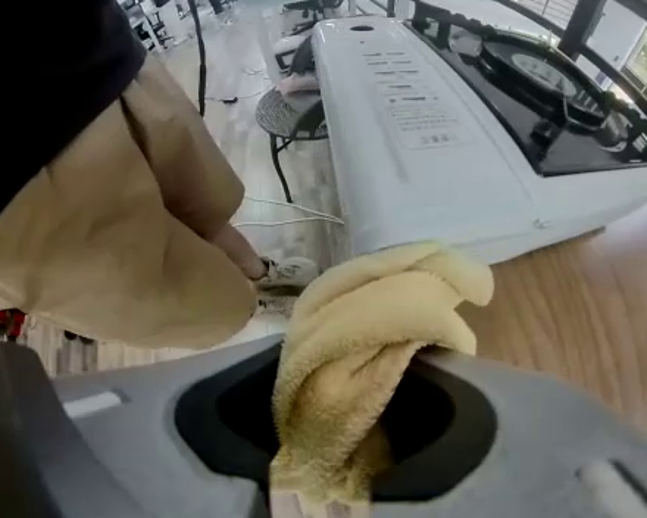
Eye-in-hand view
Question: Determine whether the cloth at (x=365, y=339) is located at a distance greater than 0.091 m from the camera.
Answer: no

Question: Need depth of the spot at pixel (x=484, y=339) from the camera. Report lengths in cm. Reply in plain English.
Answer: The camera is separated from the spot at pixel (x=484, y=339) by 13.3 cm.

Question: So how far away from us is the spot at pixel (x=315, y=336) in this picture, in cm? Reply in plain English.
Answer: The camera is separated from the spot at pixel (x=315, y=336) by 7.8 cm.

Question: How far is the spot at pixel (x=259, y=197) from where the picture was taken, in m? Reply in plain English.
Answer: The z-distance from the camera to the spot at pixel (x=259, y=197) is 1.097 m.

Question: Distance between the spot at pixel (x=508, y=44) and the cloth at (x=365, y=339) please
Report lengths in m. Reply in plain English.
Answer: The vector from the spot at pixel (x=508, y=44) to the cloth at (x=365, y=339) has a length of 0.291 m.

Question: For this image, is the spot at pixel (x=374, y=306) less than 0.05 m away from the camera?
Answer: no

